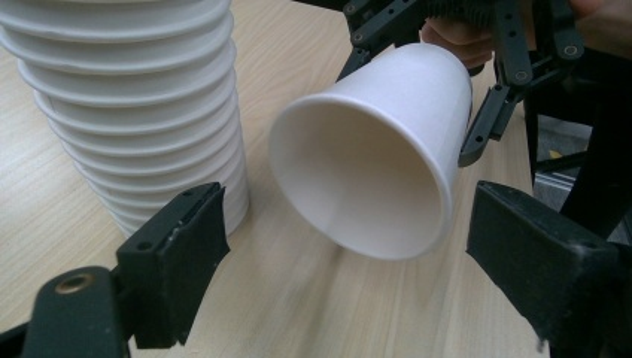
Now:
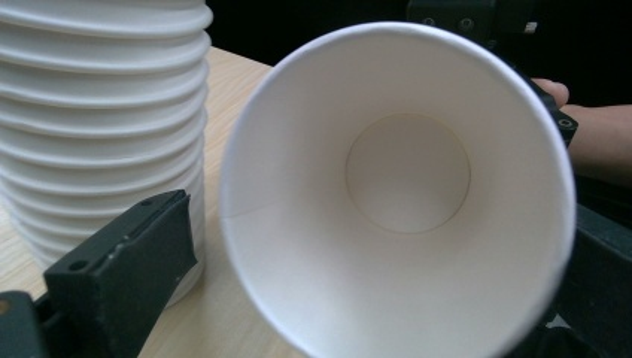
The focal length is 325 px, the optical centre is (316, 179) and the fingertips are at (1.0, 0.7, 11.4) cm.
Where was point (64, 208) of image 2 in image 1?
[125, 168]
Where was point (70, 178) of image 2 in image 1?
[126, 142]
